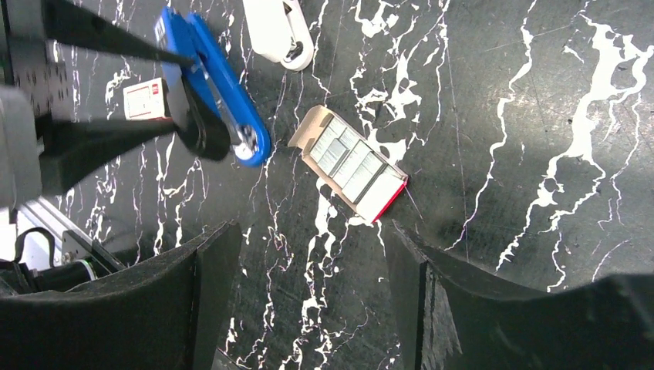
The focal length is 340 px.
sideways move needed to align with the open cardboard tray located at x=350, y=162? Reply in plain English. -> Roughly 24 millimeters to the right for the open cardboard tray.
Relative to my gripper, is the stapler on the left or the right? Tell me briefly. -> For the stapler, it's left.
remaining gripper advance to the stapler? Tell me briefly. -> Approx. 154 millimeters.
